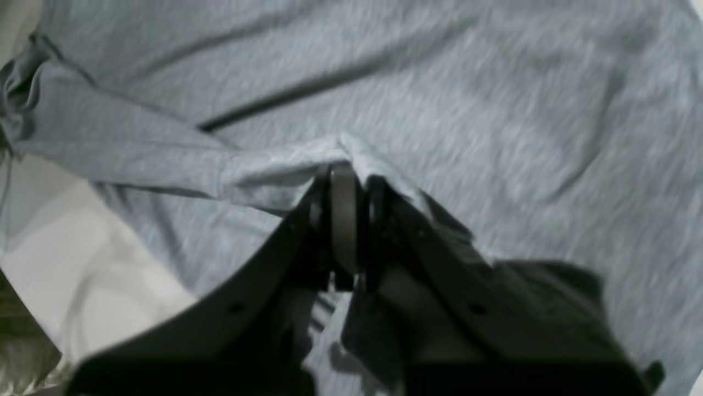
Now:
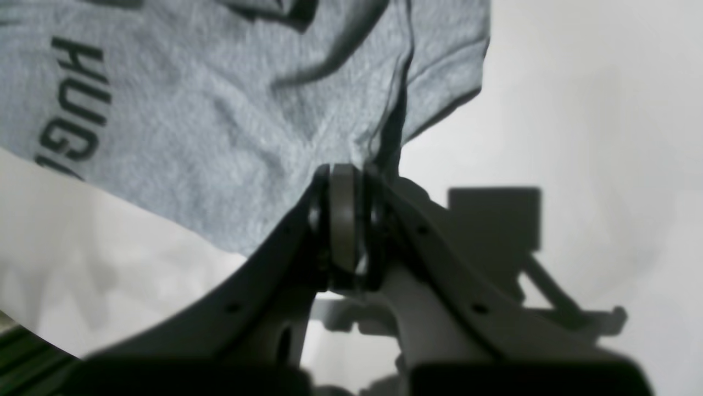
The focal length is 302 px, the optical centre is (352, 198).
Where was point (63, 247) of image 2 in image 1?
out of view
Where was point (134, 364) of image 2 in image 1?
on the gripper
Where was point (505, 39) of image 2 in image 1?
out of view
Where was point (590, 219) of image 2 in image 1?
out of view
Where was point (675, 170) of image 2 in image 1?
out of view
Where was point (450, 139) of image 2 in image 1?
out of view
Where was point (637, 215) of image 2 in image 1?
out of view
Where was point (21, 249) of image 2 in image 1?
out of view
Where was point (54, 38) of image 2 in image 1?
hidden
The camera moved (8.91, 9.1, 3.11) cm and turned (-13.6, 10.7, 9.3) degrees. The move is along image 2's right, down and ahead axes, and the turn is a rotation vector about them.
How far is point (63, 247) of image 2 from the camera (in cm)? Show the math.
Match in image 1: out of view, so can't triangulate
Estimated depth ≈ 19.7 cm
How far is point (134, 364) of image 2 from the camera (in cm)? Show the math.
Match in image 1: it moves with the camera, so can't triangulate
Estimated depth ≈ 4.0 cm
